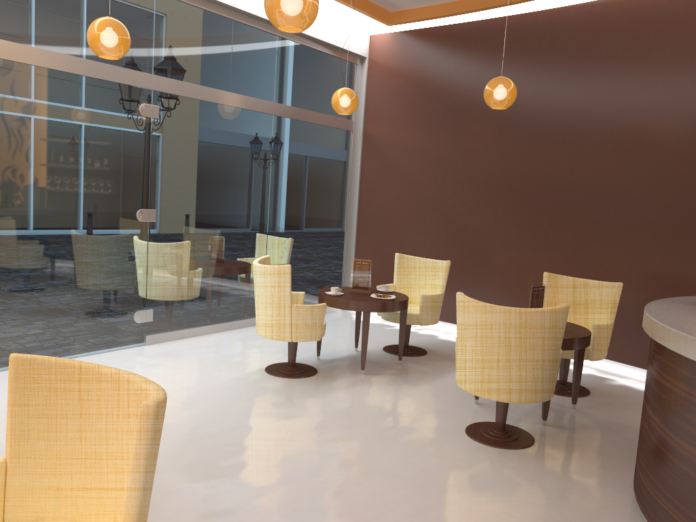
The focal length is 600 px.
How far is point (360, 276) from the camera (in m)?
5.852
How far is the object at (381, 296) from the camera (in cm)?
569.8
